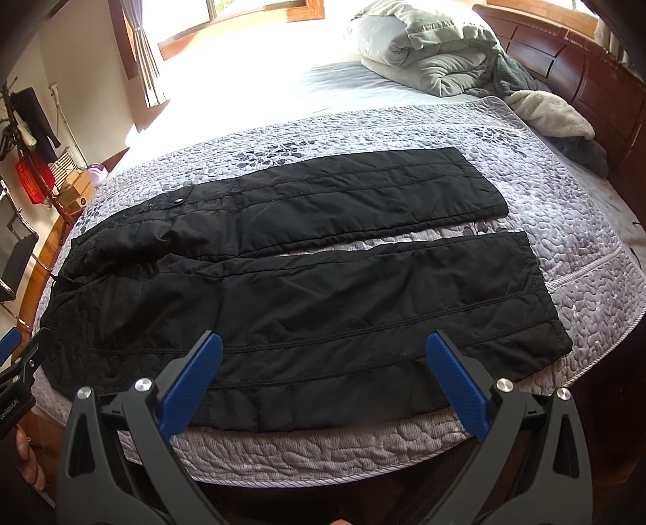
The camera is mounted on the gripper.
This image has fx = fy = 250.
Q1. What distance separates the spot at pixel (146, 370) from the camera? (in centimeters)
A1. Roughly 23.1 centimeters.

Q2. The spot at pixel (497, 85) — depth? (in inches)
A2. Roughly 24.5 inches.

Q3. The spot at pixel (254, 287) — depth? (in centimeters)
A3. Roughly 29.3 centimeters.

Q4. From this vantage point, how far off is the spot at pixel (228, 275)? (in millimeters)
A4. Roughly 304 millimeters.

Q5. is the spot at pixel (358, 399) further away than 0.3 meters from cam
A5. No.

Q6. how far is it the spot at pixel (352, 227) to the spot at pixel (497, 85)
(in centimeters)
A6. Roughly 99.8 centimeters.

